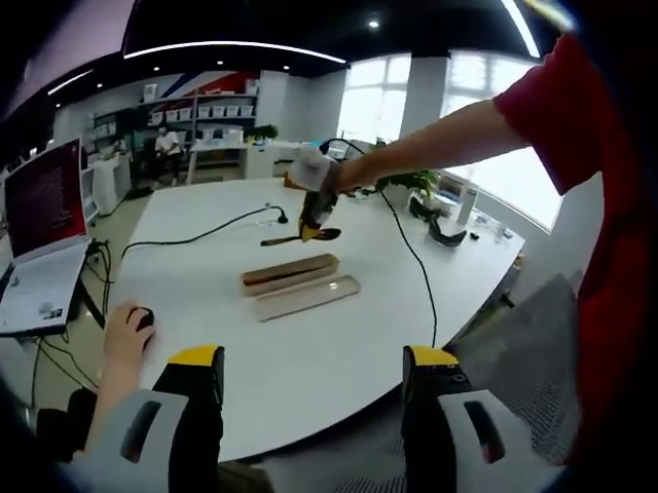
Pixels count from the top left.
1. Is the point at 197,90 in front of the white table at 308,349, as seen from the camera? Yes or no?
No.
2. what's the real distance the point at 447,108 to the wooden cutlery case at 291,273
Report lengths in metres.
3.10
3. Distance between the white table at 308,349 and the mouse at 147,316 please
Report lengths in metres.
0.30
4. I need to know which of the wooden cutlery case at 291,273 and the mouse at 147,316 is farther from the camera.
wooden cutlery case
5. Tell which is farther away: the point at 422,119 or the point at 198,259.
point at 422,119
